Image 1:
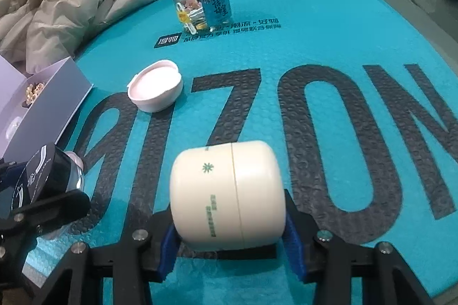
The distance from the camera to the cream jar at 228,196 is 9 cm.
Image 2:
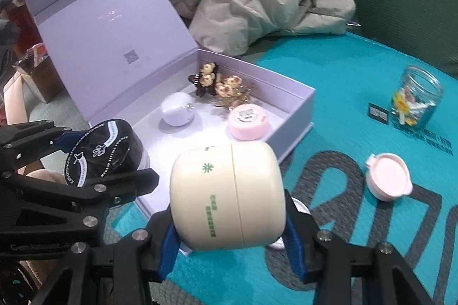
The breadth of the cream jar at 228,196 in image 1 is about 5 cm.
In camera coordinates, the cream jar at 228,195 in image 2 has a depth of 8 cm.
